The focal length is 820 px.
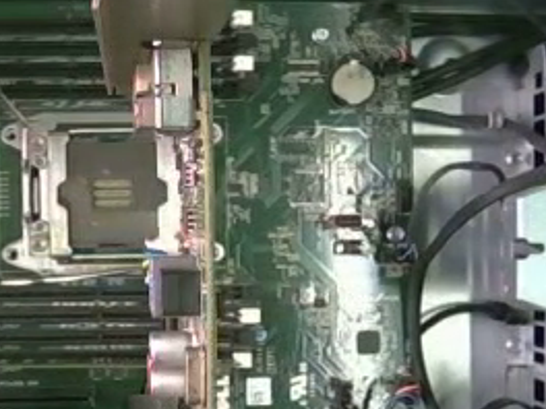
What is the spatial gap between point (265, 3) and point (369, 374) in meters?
0.18

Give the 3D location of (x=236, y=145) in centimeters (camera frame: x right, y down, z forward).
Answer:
(-1.8, -2.7, 39.1)

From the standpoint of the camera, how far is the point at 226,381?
0.38 metres

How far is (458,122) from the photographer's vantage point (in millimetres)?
428

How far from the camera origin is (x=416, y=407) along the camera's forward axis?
1.332 feet

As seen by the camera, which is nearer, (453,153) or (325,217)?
(325,217)

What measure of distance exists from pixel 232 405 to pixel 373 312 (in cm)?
8.1

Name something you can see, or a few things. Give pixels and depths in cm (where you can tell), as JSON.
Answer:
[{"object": "CPU socket", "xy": [87, 199], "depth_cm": 37.2}, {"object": "gpu", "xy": [180, 176]}]

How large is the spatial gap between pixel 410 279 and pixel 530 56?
0.13 m

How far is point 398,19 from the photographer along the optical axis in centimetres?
41.1

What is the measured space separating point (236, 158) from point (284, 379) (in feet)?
0.35

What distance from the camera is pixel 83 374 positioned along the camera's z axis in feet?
1.21

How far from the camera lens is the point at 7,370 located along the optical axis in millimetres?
362

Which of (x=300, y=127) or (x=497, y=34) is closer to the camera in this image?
(x=300, y=127)

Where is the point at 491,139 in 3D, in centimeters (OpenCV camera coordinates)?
(10.6, -3.1, 43.3)

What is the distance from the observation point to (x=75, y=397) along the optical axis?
0.37 m

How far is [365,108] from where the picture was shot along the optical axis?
405 mm

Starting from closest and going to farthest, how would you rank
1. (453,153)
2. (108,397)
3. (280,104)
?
(108,397)
(280,104)
(453,153)
